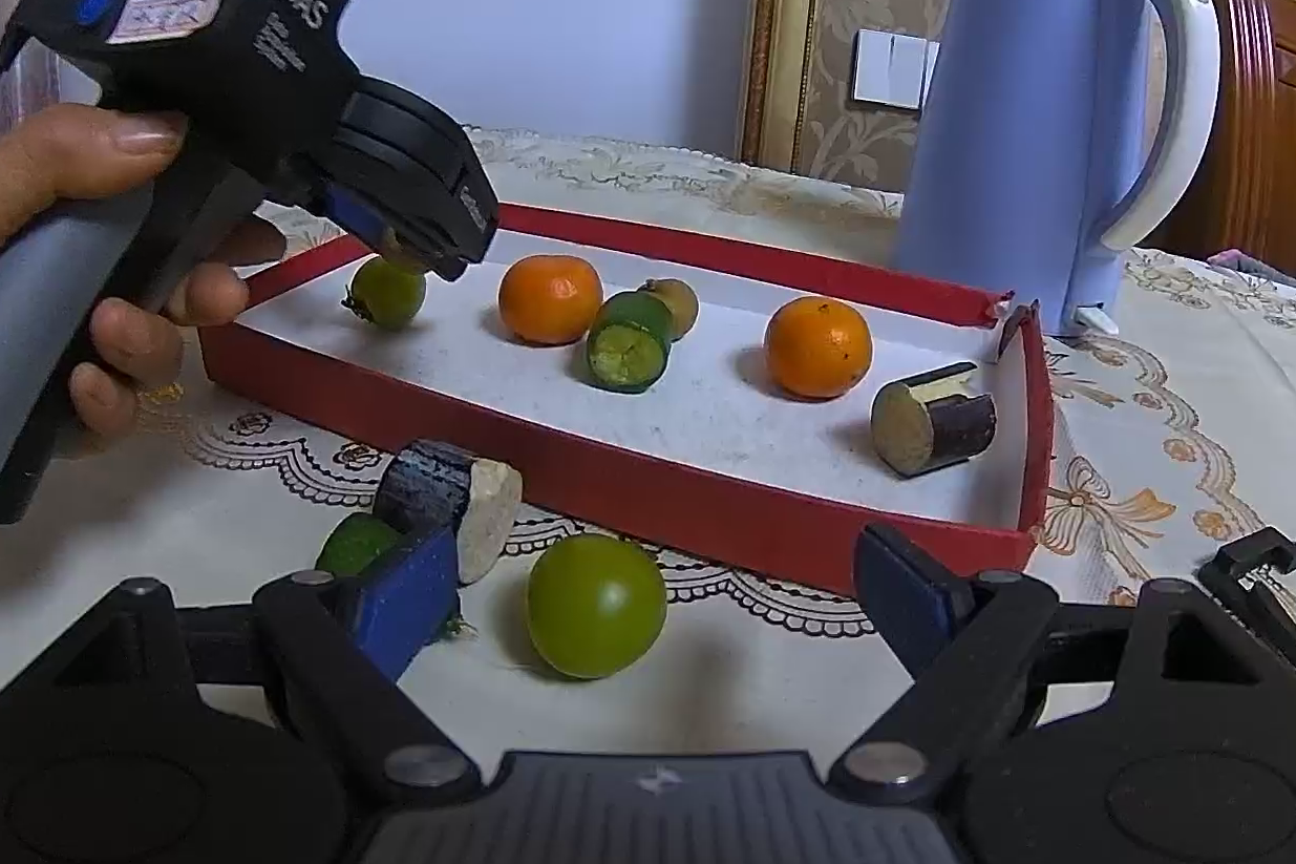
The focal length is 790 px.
Want the blue kettle farther from the image centre? Push it from which side, right or left?
(1) right
(2) left
(2) left
In the camera's image, would moving the bigger green round fruit at (592, 592) straight to the left head it toward the blue kettle?
(1) yes
(2) no
(2) no
Assuming they are the same real size, which would fill more of this camera's frame, the bigger green round fruit at (592, 592) or the blue kettle?
(1) the bigger green round fruit
(2) the blue kettle
(1) the bigger green round fruit
Which of the blue kettle or the bigger green round fruit at (592, 592) could the wrist camera touch with a shorter straight move?
(1) the blue kettle
(2) the bigger green round fruit
(2) the bigger green round fruit
